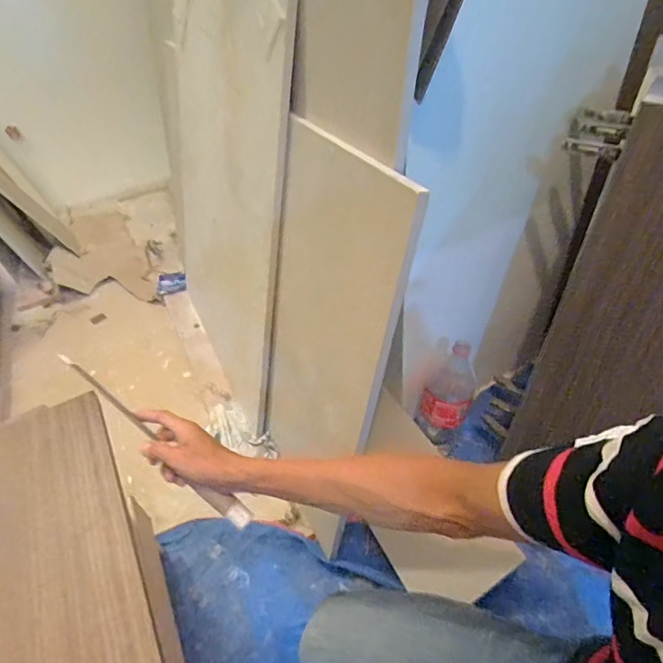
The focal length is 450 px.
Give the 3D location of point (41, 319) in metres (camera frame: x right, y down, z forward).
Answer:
(-1.003, -0.041, 1.561)

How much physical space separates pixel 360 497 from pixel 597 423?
50.6 centimetres

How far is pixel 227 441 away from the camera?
3.481 feet

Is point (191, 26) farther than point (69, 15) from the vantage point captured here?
No

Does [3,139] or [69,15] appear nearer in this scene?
[69,15]

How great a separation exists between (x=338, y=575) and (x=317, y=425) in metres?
0.285

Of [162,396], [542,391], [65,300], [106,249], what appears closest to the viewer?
[542,391]

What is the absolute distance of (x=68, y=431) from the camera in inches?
22.03

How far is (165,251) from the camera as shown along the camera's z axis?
5.987ft

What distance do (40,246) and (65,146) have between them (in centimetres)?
54.9

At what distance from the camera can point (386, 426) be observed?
0.949 metres

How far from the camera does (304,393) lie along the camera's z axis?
82.6 centimetres

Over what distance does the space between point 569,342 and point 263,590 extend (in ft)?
2.273

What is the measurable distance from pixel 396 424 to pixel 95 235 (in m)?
1.820

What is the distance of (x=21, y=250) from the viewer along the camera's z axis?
1.685 m

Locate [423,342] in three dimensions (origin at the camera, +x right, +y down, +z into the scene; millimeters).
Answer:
(170, 21, 831)

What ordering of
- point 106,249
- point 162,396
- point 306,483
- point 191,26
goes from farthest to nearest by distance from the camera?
point 106,249 → point 162,396 → point 191,26 → point 306,483

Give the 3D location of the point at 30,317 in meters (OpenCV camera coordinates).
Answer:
(-1.052, -0.050, 1.577)

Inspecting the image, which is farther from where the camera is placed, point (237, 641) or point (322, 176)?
point (237, 641)

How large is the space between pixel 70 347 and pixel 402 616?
4.418 ft

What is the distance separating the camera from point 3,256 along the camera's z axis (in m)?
1.669

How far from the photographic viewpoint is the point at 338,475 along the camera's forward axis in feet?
1.616

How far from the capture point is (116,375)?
1.319 m
